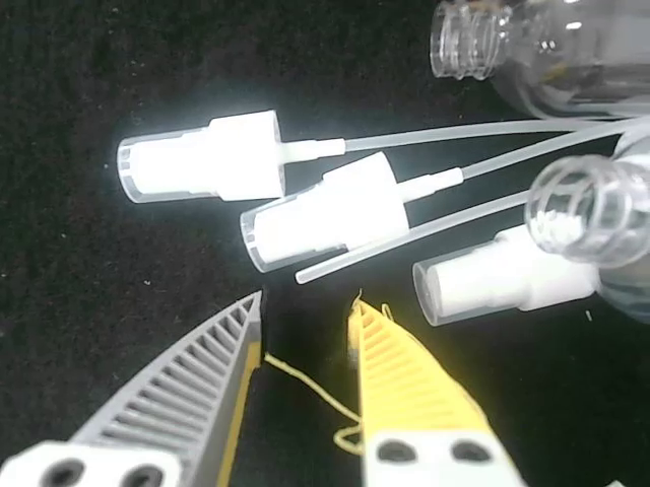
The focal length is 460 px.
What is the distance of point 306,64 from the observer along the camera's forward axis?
0.140m

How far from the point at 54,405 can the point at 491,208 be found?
0.141 meters

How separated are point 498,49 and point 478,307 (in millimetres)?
67

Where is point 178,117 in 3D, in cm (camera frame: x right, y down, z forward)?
(-4.1, -3.7, 14.1)

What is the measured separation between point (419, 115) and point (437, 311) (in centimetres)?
5.8

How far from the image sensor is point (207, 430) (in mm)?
83

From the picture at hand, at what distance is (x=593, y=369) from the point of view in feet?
0.435

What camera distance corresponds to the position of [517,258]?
115 mm

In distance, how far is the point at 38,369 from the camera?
13.8 cm

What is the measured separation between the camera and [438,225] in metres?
0.136

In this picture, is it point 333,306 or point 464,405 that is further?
point 333,306

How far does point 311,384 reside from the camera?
136mm

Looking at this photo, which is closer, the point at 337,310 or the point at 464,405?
the point at 464,405

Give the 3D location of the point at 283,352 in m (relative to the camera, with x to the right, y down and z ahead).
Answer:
(-0.009, 0.034, 0.137)

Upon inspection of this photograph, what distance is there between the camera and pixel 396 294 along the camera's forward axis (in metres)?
0.136

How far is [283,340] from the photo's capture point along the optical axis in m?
0.137

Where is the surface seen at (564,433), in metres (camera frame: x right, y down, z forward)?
(0.071, 0.056, 0.132)

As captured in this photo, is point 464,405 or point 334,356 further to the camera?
point 334,356

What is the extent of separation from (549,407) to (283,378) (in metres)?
0.077

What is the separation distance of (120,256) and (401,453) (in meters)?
0.100

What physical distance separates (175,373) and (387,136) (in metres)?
0.088
